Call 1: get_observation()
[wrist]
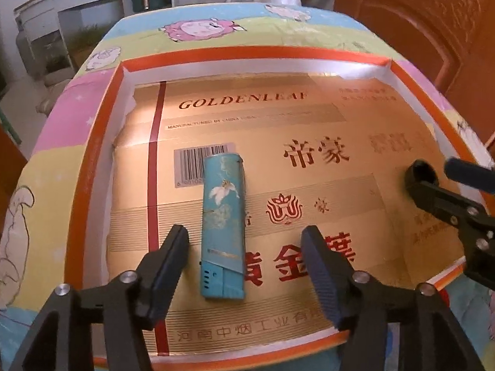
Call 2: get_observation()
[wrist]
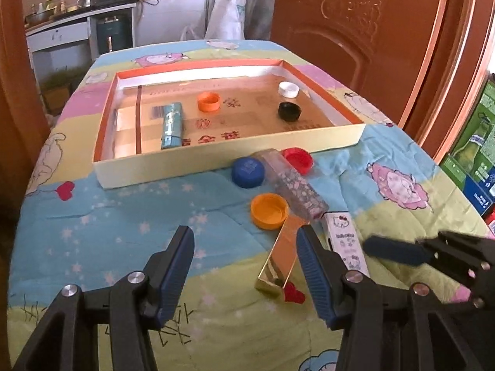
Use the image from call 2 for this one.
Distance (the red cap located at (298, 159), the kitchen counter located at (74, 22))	176.0 centimeters
